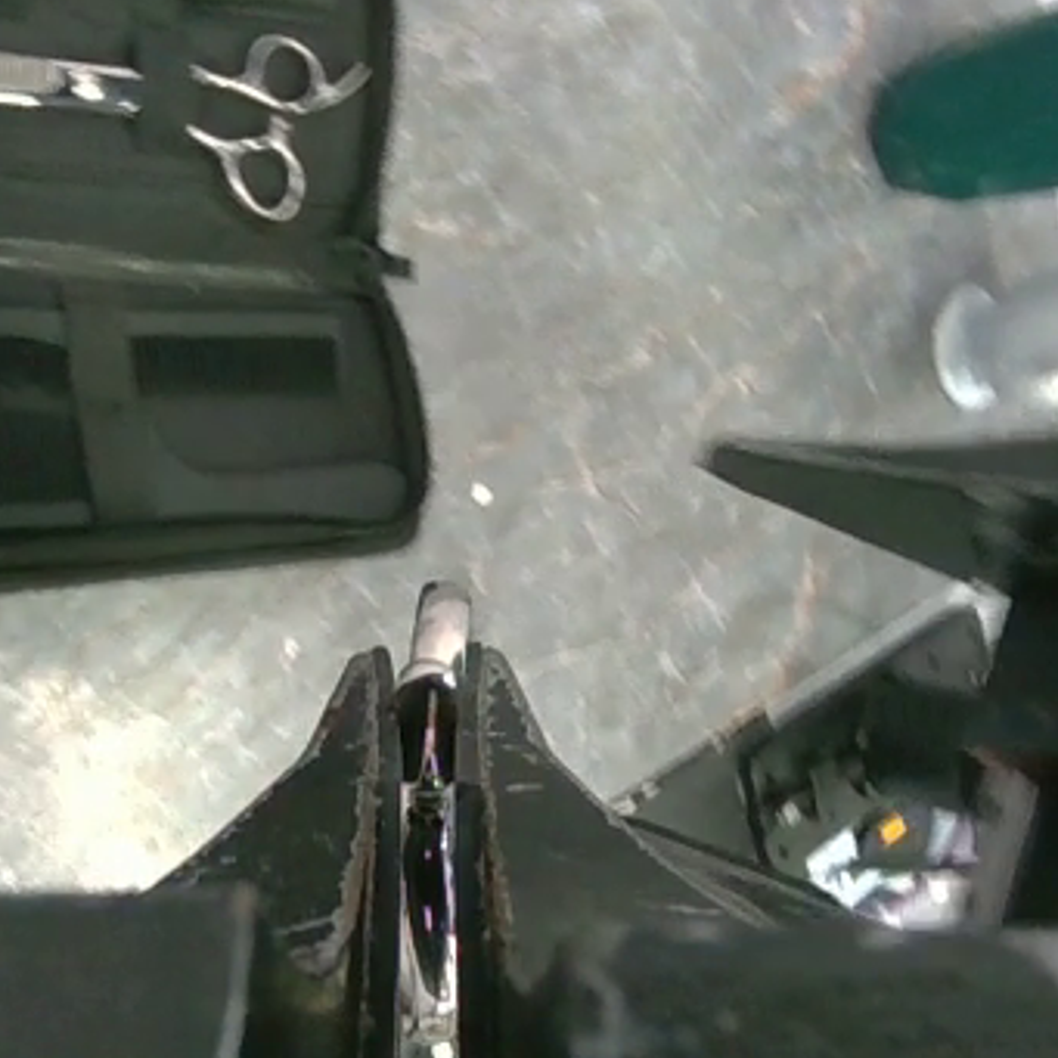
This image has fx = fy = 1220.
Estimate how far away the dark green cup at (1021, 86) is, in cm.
53.1
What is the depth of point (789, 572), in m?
0.586
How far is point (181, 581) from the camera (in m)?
0.398
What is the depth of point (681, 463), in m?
0.535
